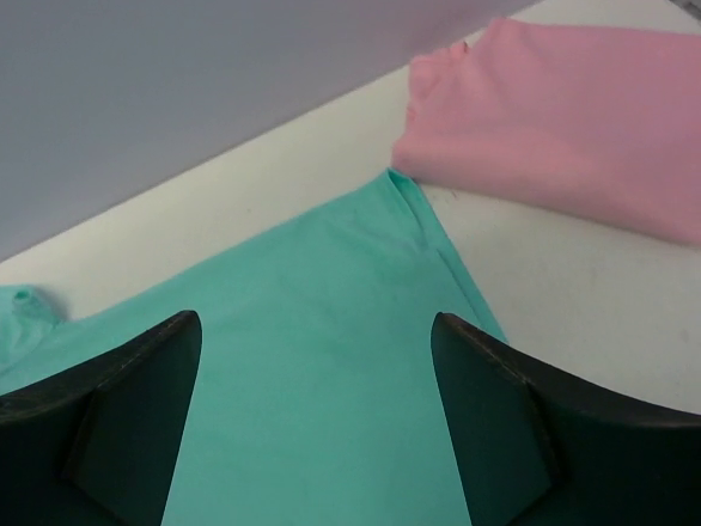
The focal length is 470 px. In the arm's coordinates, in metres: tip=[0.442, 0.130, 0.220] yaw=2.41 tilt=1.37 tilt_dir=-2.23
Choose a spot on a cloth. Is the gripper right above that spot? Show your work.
Cloth: at (574, 121)
Going straight down, the gripper lands at: (416, 420)
Gap right in the picture ≈ 0.149 m
Gap up in the picture ≈ 0.210 m
Picture right, in the arm's axes = (cos(yaw), sin(yaw)) = (cos(2.41), sin(2.41)) = (-0.744, 0.668)
Picture up, in the arm's axes = (-sin(yaw), cos(yaw)) = (-0.668, -0.744)
Move = gap right × picture right + gap up × picture up = 0.149 × (-0.744, 0.668) + 0.210 × (-0.668, -0.744) = (-0.251, -0.057) m
New position = tip + move = (0.442, 0.130) + (-0.251, -0.057) = (0.191, 0.073) m
Distance to move = √((-0.251)² + (-0.057)²) = 0.257 m
Lined up (within 0.02 m)? 0.257 ≥ 0.02, so no
